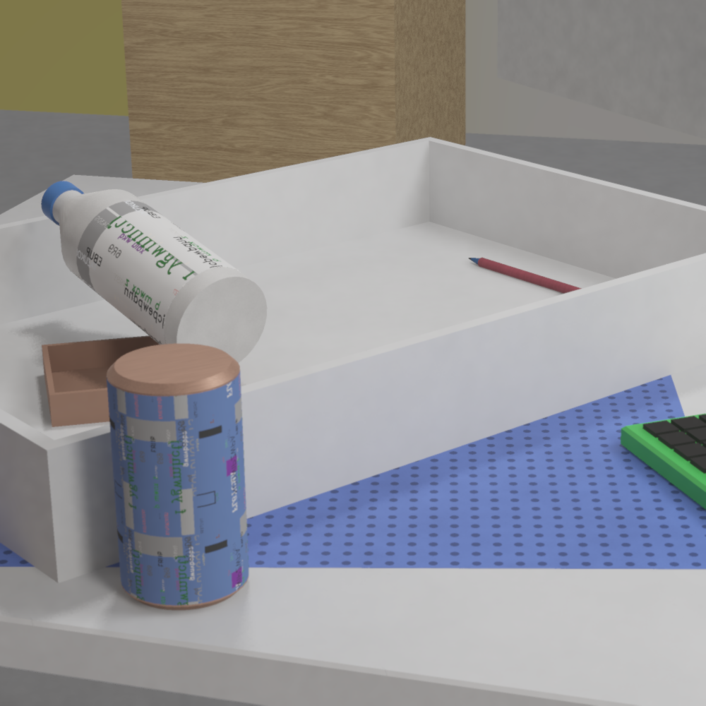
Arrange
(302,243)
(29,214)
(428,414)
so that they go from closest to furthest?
(428,414) < (302,243) < (29,214)

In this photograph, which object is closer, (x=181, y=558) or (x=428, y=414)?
(x=181, y=558)

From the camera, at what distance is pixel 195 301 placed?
1122 millimetres

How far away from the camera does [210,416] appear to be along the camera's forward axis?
87.1 centimetres

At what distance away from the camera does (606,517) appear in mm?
998

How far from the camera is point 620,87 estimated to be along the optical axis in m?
5.866

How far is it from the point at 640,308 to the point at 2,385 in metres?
0.427

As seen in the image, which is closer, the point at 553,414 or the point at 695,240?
the point at 553,414

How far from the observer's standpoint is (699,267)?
1.196 metres

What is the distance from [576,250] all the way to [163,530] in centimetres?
63.0

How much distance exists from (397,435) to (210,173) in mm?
2301

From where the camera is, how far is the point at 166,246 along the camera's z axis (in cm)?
116.3

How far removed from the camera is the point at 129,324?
1.319 metres

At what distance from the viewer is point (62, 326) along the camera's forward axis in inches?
51.88

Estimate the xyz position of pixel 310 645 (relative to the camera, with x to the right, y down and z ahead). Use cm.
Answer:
(-2.0, 14.1, 86.8)

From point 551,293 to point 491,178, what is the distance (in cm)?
16.0

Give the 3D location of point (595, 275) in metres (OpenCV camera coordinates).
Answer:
(0.190, -0.061, 1.409)
